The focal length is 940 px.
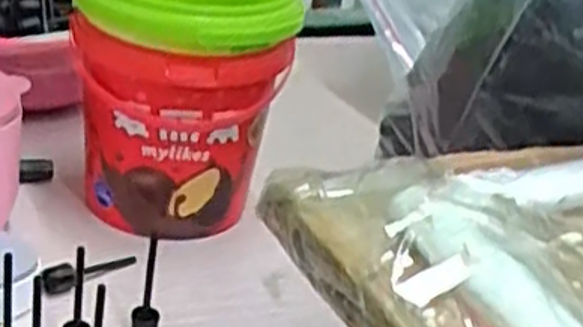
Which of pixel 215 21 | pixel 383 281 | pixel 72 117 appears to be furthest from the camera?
pixel 72 117

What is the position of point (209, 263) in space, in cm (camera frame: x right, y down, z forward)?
(-5.1, 6.2, 57.9)

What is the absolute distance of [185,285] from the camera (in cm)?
54.9

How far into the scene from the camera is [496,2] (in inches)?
18.94

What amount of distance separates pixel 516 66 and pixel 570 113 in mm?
36

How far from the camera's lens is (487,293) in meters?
0.309

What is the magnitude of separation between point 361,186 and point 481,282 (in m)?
0.081

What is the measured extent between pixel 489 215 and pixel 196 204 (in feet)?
0.873

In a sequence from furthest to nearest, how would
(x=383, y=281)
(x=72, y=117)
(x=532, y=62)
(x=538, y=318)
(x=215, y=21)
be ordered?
(x=72, y=117) > (x=215, y=21) > (x=532, y=62) > (x=383, y=281) > (x=538, y=318)

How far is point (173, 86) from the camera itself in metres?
0.523

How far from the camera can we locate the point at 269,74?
1.823ft

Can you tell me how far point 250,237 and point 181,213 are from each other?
5.1cm

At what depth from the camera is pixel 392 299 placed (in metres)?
0.317

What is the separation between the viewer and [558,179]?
1.253 feet

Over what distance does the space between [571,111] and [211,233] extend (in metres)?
0.233

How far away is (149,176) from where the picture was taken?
0.559 m

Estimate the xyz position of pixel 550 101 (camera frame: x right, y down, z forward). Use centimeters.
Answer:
(12.7, -3.0, 48.5)

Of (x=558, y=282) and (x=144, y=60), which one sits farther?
(x=144, y=60)

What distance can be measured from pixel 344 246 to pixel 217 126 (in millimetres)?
220

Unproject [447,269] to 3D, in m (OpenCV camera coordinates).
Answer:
(0.052, 0.036, 0.320)

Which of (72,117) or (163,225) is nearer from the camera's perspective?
(163,225)

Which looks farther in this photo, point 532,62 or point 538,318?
point 532,62

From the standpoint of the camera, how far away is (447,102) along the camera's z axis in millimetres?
531
